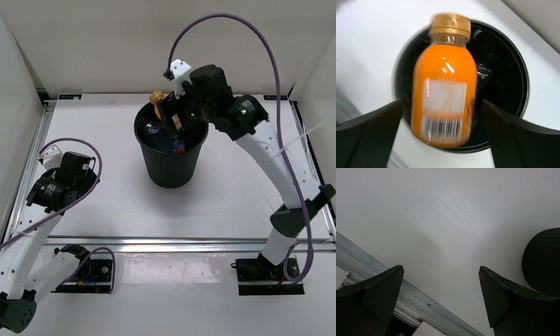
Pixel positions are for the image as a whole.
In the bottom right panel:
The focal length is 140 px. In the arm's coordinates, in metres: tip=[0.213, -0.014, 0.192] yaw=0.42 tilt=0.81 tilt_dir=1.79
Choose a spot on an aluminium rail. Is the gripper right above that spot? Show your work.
Aluminium rail: at (367, 264)
Going straight down, the gripper lands at: (427, 253)
Offset right in the picture ≈ -0.137 m
Offset up in the picture ≈ -0.025 m
Picture right, in the arm's axes = (cos(yaw), sin(yaw)) = (cos(0.42), sin(0.42)) = (0.913, 0.408)
Picture up, in the arm's axes = (-sin(yaw), cos(yaw)) = (-0.408, 0.913)
Move = offset right × picture right + offset up × picture up = -0.137 × (0.913, 0.408) + (-0.025) × (-0.408, 0.913) = (-0.115, -0.079) m
Target = tip + move = (0.213, -0.014) + (-0.115, -0.079) = (0.098, -0.093) m
Length of the move = √((-0.115)² + (-0.079)²) = 0.140 m
Lined up (within 0.02 m)? 0.140 ≥ 0.02, so no
